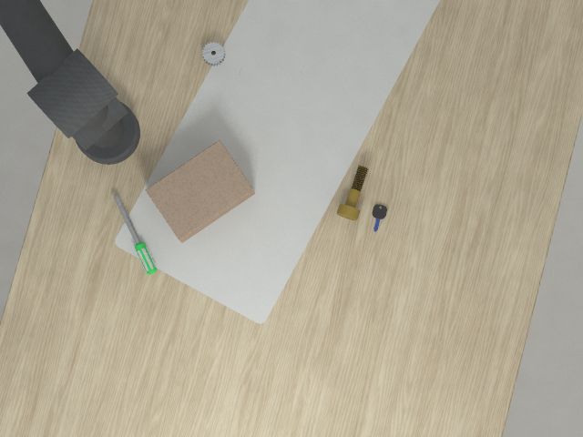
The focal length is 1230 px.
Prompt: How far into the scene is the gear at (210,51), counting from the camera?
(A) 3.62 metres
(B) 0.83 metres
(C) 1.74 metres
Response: C

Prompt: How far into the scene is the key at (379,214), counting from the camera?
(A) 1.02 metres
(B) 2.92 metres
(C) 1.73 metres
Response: C

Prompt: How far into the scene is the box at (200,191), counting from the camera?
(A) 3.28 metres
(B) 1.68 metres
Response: B

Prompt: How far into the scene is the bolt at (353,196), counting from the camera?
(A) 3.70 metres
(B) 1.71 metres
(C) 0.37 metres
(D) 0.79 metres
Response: B

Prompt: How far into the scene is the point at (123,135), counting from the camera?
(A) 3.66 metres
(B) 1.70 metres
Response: B

